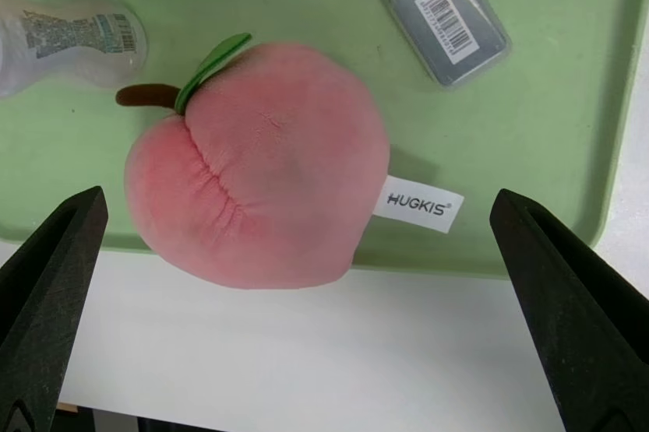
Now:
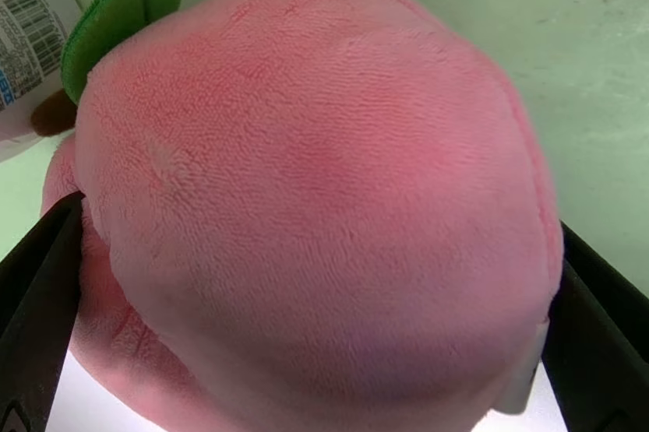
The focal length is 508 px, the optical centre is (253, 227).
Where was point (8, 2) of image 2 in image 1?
[114, 15]
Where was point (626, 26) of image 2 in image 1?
[389, 69]
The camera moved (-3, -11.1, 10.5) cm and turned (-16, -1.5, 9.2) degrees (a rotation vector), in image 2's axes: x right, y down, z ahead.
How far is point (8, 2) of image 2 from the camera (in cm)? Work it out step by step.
In image 1: (114, 15)
Lens distortion: small
With the camera's turn undone = (114, 15) rotated by (16, 1.5, -9.2) degrees = (56, -145)
Shift in y = -145 - 2 = -147 px
Pixels from centre = -145 - 227 = -372 px
Depth = (focal length * move down - pixels from centre * move ahead) / shift = (508 * (-11.1) - (-372) * 10.5) / (-147) = (-5638.8 - (-3906)) / (-147) = -1732.8 / (-147) = 11.8 cm
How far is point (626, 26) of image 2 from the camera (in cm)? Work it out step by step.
In image 1: (389, 69)
Lens distortion: small
With the camera's turn undone = (389, 69) rotated by (16, 1.5, -9.2) degrees = (381, -134)
Shift in x = 381 - 626 = -245 px
Pixels from centre = 381 - 253 = 128 px
Depth = (focal length * move right - pixels from centre * move ahead) / shift = (508 * (-3) - 128 * 10.5) / (-245) = (-1524 - 1344) / (-245) = -2868 / (-245) = 11.7 cm
